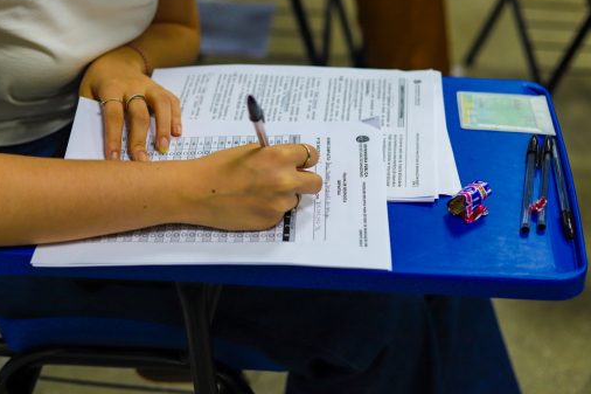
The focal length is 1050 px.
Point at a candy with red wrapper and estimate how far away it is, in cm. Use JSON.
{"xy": [471, 201], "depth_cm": 87.8}
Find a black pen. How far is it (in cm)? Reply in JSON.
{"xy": [562, 195], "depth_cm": 90.4}
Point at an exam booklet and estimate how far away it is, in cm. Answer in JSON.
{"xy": [291, 239], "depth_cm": 85.3}
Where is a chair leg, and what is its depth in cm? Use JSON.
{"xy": [500, 4], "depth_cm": 201.5}
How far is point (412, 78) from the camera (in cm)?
103.9
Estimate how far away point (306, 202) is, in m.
0.889
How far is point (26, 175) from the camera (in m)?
0.861
